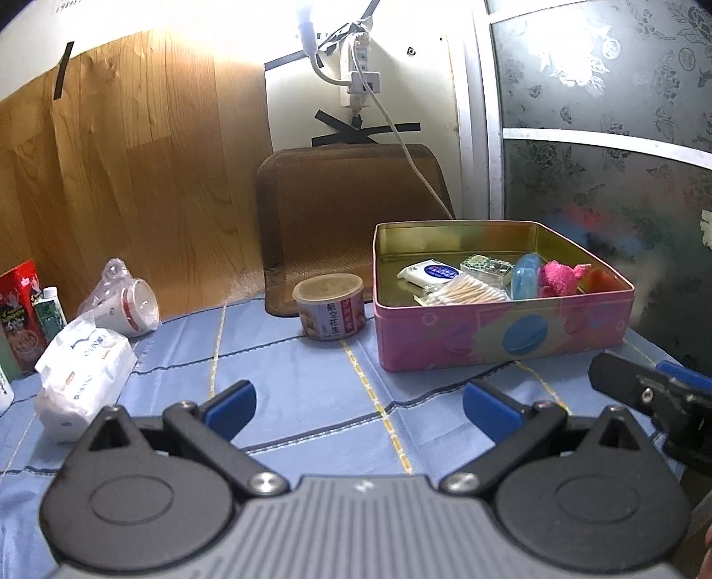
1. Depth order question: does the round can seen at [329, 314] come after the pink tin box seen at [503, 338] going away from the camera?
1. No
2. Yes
2
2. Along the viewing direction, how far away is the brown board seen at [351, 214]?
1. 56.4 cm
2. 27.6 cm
1
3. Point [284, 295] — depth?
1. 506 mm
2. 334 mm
1
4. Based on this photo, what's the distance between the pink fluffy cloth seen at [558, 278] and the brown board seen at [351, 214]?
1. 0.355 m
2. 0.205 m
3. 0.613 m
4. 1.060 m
1
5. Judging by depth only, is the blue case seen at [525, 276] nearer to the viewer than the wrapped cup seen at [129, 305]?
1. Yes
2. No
1
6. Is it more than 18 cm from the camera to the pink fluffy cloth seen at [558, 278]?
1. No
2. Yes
2
